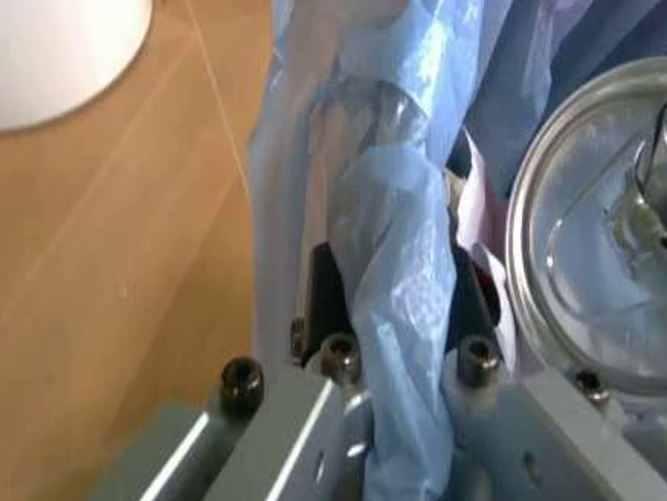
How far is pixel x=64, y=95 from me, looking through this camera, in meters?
0.539 meters.

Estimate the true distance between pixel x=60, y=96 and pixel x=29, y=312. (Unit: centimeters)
17.6 centimeters.

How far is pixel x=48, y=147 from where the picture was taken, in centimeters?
57.9 centimeters.

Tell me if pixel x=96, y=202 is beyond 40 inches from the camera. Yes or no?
No.

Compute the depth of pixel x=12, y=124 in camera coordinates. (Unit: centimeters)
53.3 centimeters.

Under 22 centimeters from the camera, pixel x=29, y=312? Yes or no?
No.

